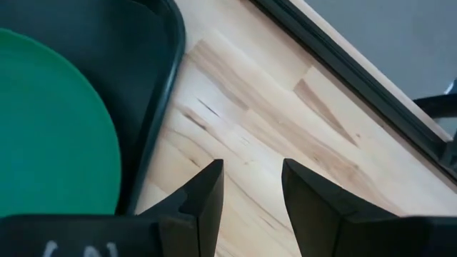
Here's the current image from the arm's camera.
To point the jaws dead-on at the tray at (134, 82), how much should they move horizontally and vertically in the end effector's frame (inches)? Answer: left 4.6, up 0.6
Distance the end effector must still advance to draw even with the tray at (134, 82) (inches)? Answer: 6.2
